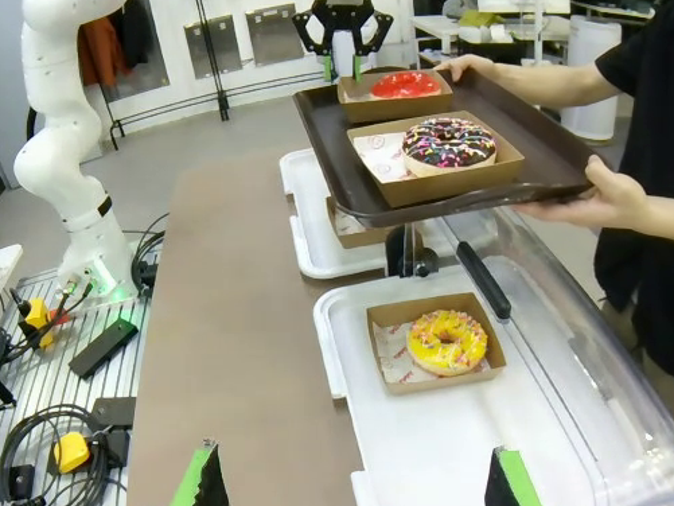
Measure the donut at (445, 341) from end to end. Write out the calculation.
Physical size ≈ 9.2 cm
Opposite edges: (408, 343), (486, 343)
Size in the image = 486 - 408 = 78 px
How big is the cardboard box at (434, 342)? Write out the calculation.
Physical size ≈ 14.9 cm
Opposite edges: (375, 353), (495, 332)
Size in the image = √((495 - 375)² + (353 - 332)²) = 122 px
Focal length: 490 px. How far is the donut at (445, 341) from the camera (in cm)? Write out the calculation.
Distance from the camera = focal length · physical size / size in the image = 490 · 9.2 / 78 = 57.8 cm
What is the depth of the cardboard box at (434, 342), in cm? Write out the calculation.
Distance from the camera = focal length · physical size / size in the image = 490 · 14.9 / 122 = 59.8 cm
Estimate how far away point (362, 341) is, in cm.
61.4
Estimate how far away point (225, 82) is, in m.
3.931
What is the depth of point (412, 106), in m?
0.576
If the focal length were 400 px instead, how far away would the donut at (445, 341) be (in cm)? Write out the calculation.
Distance from the camera = focal length · physical size / size in the image = 400 · 9.2 / 78 = 47.2 cm
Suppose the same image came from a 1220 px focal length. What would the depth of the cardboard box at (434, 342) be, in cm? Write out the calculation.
Distance from the camera = focal length · physical size / size in the image = 1220 · 14.9 / 122 = 149.0 cm
